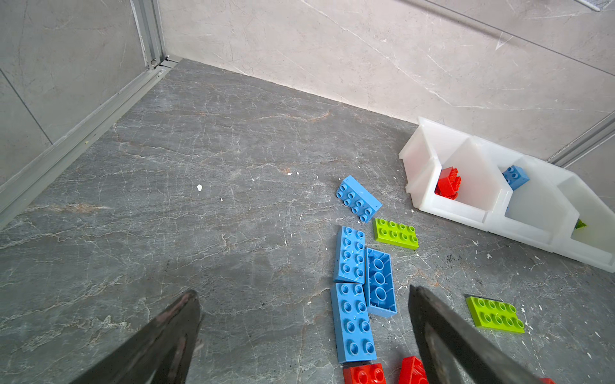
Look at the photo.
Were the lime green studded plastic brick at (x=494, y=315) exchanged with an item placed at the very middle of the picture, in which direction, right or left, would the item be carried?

Right

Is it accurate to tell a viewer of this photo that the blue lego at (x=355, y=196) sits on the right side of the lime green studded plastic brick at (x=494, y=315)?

No

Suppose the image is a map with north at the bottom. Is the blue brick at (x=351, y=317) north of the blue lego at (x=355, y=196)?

Yes

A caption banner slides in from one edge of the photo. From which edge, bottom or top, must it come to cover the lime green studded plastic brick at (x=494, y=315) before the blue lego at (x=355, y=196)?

Bottom

